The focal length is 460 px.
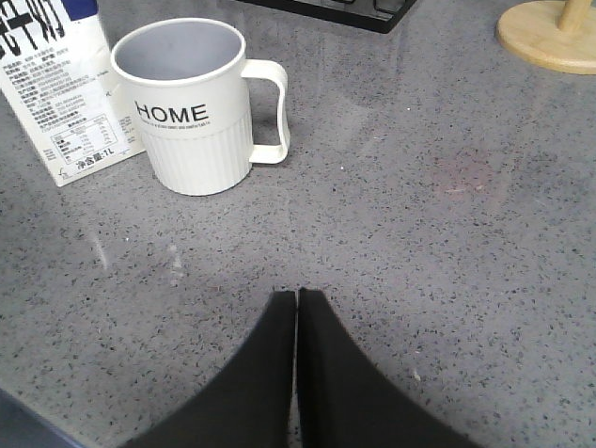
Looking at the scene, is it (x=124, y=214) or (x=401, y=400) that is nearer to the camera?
(x=401, y=400)

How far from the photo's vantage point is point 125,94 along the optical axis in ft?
0.918

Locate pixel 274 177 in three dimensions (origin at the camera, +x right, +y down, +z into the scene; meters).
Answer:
(-0.017, -0.035, 0.348)

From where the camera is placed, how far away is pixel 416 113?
39.7 centimetres

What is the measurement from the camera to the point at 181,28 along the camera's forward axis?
1.057ft

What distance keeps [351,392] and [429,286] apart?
0.738 ft

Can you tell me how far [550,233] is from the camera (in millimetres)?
310

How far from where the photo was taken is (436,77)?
1.417ft

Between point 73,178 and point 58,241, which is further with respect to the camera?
point 73,178

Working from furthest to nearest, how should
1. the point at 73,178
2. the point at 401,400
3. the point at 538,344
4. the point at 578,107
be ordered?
1. the point at 578,107
2. the point at 73,178
3. the point at 538,344
4. the point at 401,400

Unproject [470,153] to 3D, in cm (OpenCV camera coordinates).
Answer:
(13.4, -5.5, 36.2)

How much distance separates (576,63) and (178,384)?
440 millimetres

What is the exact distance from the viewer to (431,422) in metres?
0.064

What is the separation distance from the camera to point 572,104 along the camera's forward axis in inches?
15.95

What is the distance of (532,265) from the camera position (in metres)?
0.294

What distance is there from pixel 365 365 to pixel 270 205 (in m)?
0.253

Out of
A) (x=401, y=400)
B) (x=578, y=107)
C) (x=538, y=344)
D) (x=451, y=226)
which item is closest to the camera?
(x=401, y=400)

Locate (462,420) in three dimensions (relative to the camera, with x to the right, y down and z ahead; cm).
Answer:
(8.1, 9.6, 23.3)

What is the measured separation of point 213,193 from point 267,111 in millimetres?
107

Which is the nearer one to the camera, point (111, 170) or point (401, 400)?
point (401, 400)

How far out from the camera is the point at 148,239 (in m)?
0.310

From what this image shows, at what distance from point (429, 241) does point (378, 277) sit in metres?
0.046

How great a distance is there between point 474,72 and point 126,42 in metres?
0.311
